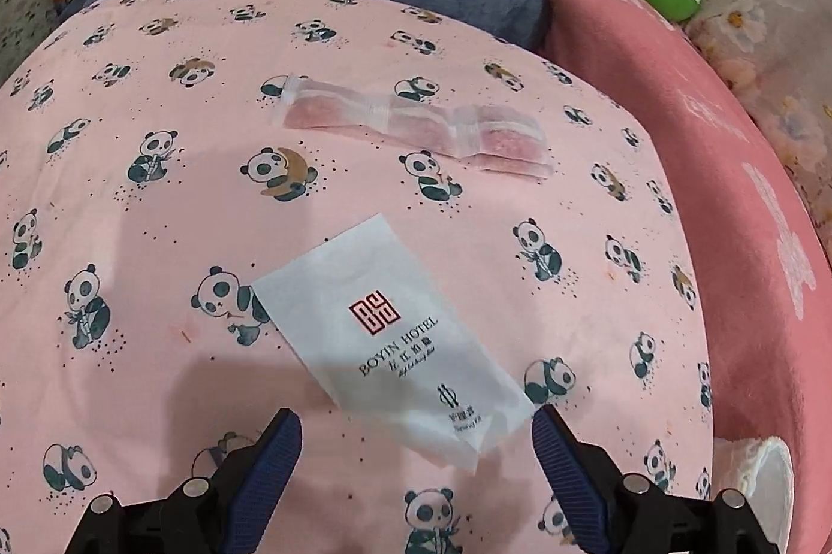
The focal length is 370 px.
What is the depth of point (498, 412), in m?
0.155
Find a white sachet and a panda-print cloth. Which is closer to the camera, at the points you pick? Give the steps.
White sachet: at (357, 306), depth ≈ 15.0 cm
Panda-print cloth: at (104, 330), depth ≈ 11.3 cm
Compare the depths: 11.3 < 15.0
Answer: panda-print cloth
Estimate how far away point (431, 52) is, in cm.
22.5
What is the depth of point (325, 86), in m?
0.174
